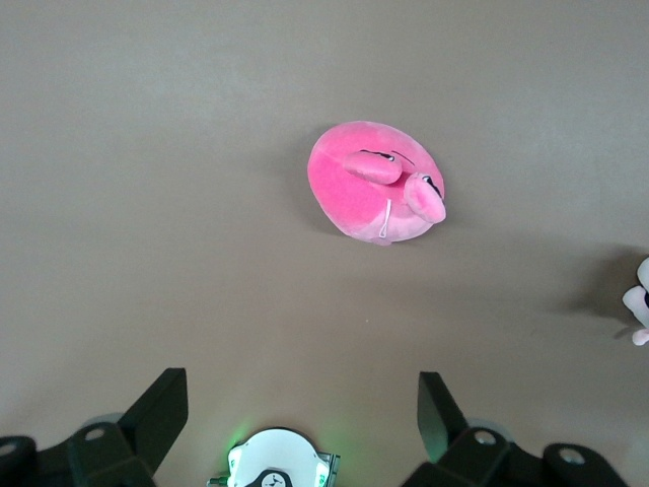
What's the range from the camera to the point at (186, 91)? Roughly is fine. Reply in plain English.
About 567 mm.
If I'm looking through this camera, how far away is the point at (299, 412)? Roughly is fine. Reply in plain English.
That's 682 mm.
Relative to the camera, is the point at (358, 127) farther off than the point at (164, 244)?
No
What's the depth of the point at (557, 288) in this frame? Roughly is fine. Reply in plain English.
613 mm or so.
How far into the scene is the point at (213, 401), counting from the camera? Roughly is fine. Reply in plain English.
The point at (213, 401) sits about 685 mm away.
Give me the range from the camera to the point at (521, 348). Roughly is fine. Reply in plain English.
Close to 638 mm.
